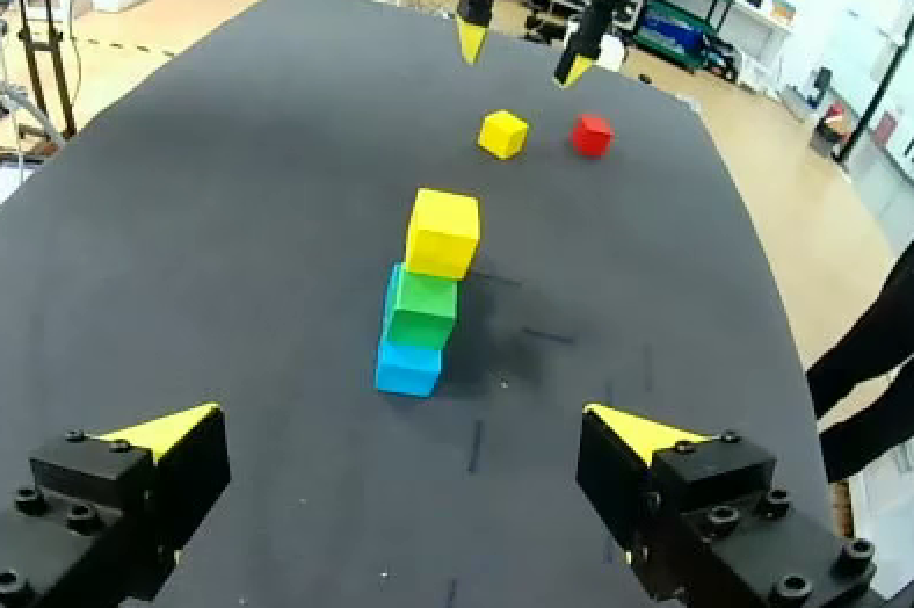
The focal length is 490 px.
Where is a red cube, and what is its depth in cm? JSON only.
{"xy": [588, 135], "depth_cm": 46.7}
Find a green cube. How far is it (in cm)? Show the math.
Location: (418, 302)
Endpoints: (415, 345), (426, 277)
Apparent size = sqrt((426 - 415)^2 + (345 - 277)^2) = 69 px
Physical size ≈ 3.5 cm
Depth = focal length * physical size / apparent size = 490 * 3.5 / 69 = 24.9 cm
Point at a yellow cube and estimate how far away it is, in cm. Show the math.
Location: (444, 221)
Endpoints: (436, 274), (450, 194)
Apparent size = sqrt((450 - 436)^2 + (274 - 194)^2) = 81 px
Physical size ≈ 4.0 cm
Depth = focal length * physical size / apparent size = 490 * 4.0 / 81 = 24.2 cm
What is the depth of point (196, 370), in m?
0.243
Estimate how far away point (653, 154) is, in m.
0.511
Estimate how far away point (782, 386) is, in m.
0.304
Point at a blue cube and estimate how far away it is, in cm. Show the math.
Location: (409, 372)
Endpoints: (377, 364), (436, 376)
Apparent size = sqrt((436 - 377)^2 + (376 - 364)^2) = 60 px
Physical size ≈ 3.1 cm
Depth = focal length * physical size / apparent size = 490 * 3.1 / 60 = 25.3 cm
